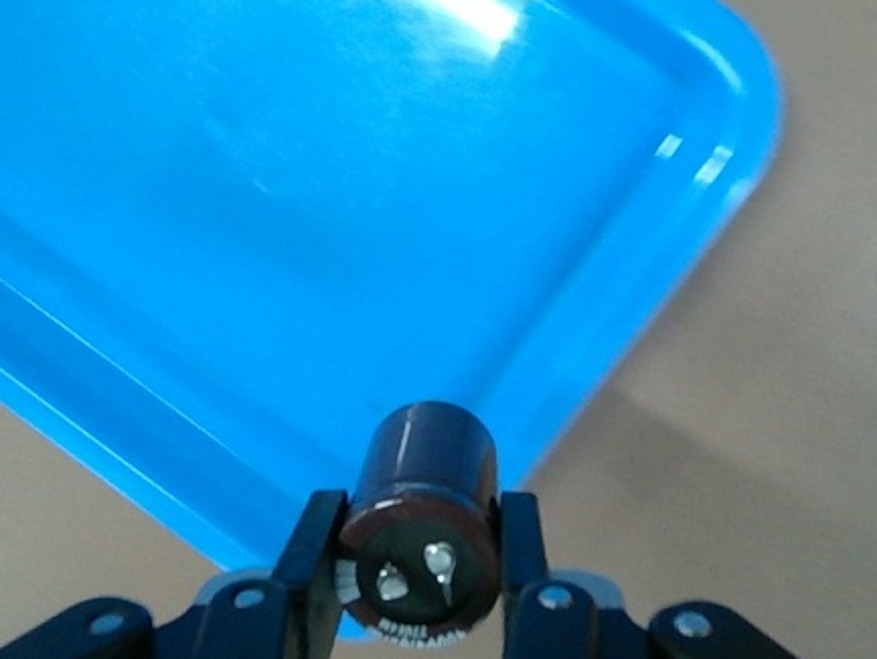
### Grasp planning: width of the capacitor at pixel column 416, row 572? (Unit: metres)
0.027

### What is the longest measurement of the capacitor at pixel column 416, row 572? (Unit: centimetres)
5.0

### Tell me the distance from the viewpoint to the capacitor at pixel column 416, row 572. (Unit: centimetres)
14.0

